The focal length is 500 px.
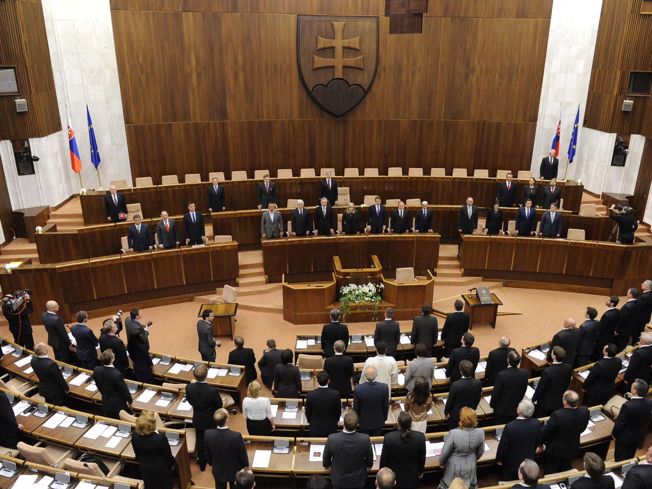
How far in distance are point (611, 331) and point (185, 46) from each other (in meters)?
11.3

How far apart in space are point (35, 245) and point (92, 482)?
8521mm

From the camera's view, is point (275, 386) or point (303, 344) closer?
point (275, 386)

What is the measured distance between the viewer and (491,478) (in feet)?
17.8

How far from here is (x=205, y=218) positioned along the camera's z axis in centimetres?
1257

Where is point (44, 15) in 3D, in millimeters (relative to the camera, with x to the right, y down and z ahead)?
(-6881, -5604, 12378)

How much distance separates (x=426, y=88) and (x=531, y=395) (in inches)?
385

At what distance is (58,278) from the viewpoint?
30.2ft

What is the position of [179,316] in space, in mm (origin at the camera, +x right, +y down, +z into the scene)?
(-2862, 1398, 9820)

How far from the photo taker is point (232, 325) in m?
8.95

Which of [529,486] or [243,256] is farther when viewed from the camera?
[243,256]

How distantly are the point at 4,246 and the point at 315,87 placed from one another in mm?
8368

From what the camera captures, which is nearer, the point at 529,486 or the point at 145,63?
the point at 529,486

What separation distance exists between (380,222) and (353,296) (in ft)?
7.61

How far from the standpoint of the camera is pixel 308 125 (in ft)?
45.1

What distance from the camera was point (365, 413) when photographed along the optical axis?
201 inches

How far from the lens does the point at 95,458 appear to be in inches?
203

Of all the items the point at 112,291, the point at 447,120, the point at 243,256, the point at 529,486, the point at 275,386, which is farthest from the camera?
the point at 447,120

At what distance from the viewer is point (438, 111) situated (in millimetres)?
13814

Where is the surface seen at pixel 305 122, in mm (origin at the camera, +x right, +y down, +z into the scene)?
(-561, -3357, 13722)

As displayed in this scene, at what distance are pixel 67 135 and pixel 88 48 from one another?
2.32 meters

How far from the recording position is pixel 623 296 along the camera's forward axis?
1049 centimetres

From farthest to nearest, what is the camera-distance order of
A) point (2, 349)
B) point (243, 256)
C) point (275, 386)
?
1. point (243, 256)
2. point (2, 349)
3. point (275, 386)
